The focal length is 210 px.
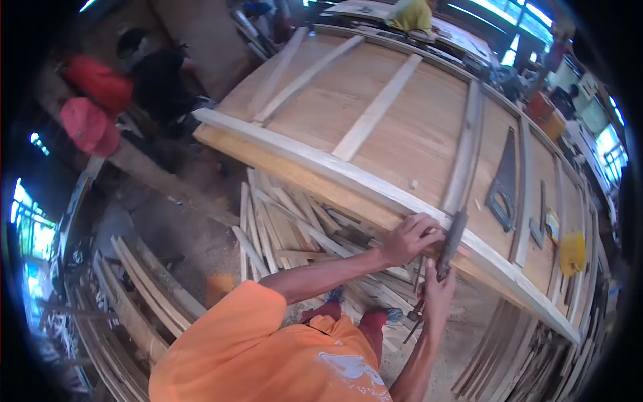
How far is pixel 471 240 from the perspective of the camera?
393 mm

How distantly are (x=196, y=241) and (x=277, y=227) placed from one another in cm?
93.4

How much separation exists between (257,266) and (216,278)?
0.469 metres

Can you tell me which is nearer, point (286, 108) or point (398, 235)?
point (398, 235)

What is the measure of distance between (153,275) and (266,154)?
1.465 meters

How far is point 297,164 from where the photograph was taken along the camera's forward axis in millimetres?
524

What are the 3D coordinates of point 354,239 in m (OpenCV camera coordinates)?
(0.226, 0.178, 1.418)

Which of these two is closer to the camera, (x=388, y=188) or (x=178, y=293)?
(x=388, y=188)

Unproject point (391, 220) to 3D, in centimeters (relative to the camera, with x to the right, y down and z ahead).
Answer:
(16.5, 1.5, 46.7)

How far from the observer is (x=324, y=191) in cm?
50.5

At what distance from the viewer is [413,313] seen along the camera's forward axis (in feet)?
1.197

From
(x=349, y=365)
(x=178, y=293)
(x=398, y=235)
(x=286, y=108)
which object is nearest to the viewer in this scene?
(x=349, y=365)

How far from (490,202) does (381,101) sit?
1.447ft

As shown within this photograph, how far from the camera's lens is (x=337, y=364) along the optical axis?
0.309 meters

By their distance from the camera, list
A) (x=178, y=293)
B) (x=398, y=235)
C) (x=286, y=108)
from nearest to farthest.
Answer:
(x=398, y=235)
(x=286, y=108)
(x=178, y=293)

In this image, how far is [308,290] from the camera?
39.3 cm

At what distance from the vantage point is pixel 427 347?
300mm

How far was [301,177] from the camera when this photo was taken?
1.701 ft

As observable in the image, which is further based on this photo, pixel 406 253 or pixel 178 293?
pixel 178 293

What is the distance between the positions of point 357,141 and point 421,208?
0.232m

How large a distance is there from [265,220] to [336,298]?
0.752 meters

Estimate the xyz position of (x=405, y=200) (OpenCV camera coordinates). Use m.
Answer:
(0.187, -0.030, 0.433)

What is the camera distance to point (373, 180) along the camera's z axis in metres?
0.457
